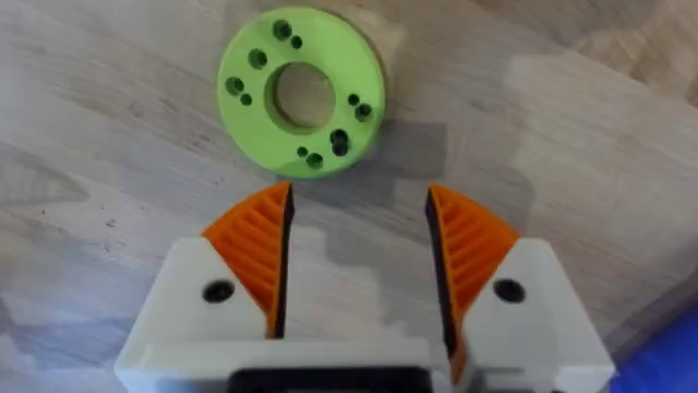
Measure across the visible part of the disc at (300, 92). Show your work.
True size ≈ 9.1 cm
Endpoints: (216, 92), (385, 92)
Apparent size = 385 - 216 = 169 px
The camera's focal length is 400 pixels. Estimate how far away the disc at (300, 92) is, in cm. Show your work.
Depth = focal length · true size / apparent size = 400 · 9.1 / 169 = 21.5 cm
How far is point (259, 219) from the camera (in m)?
0.149
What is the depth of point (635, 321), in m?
0.275
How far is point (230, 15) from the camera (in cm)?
22.2
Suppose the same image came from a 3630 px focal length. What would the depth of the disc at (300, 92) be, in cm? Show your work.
Depth = focal length · true size / apparent size = 3630 · 9.1 / 169 = 195.5 cm
